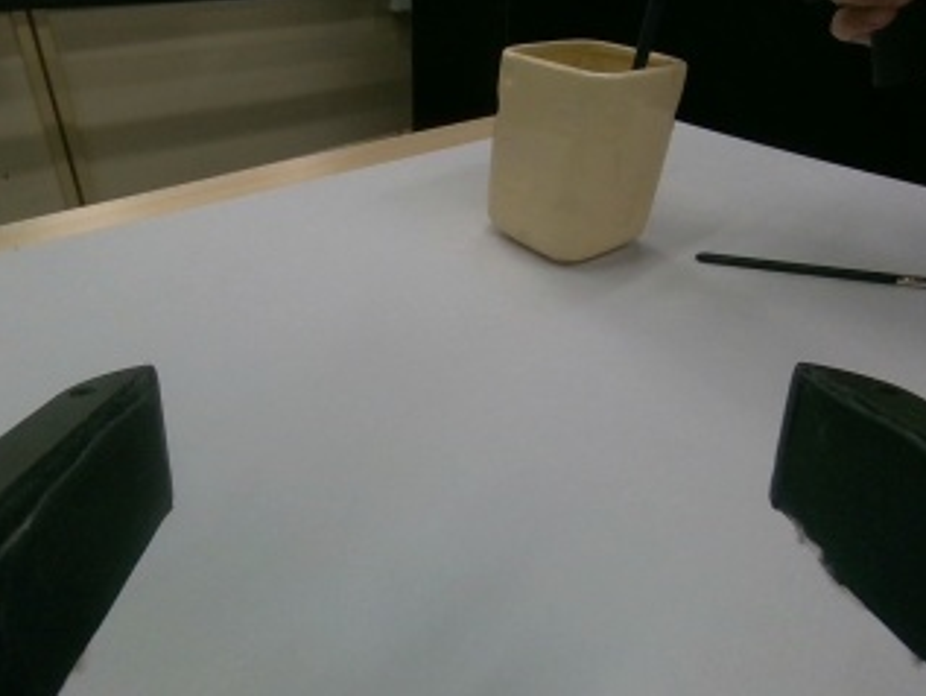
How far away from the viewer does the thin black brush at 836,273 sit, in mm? The camera is 378 mm from the thin black brush at 836,273.
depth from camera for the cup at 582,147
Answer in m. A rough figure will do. It's roughly 0.34 m from the lens.
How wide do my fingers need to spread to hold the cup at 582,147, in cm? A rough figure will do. The cup at 582,147: about 10 cm.
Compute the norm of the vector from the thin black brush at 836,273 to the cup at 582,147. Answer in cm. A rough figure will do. Straight line: 18 cm.
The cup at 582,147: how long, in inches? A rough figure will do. Estimated 5 in.
